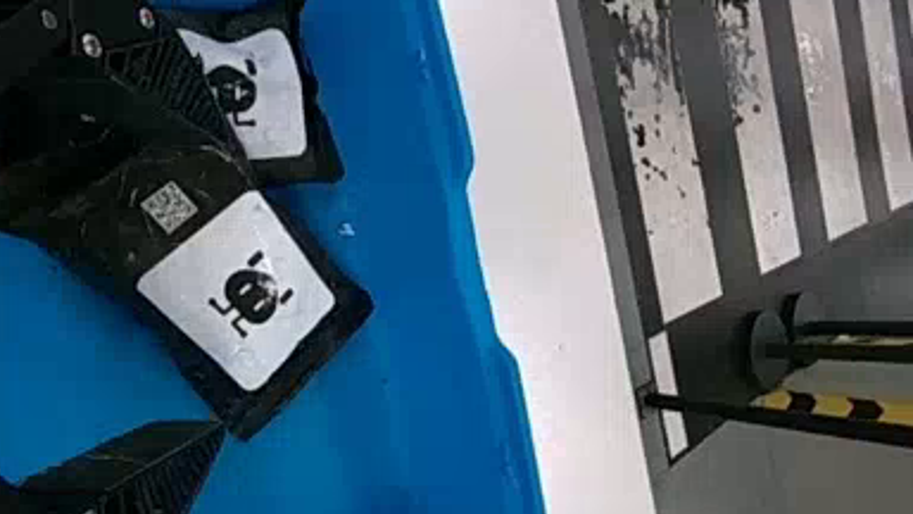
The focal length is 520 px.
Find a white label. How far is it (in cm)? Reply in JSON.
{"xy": [172, 208], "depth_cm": 18.0}
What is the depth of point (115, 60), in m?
0.129
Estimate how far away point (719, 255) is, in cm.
192.9
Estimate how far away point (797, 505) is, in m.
2.028
